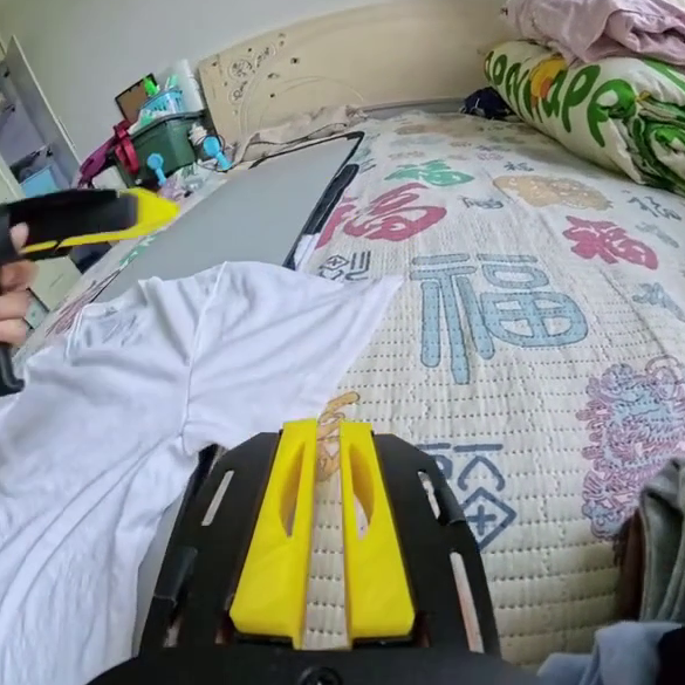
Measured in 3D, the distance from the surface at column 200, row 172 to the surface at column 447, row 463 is 112.0 inches.
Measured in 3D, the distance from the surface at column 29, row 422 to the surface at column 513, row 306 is 39.6 inches.
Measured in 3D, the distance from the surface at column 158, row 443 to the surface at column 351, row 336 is 11.9 inches.
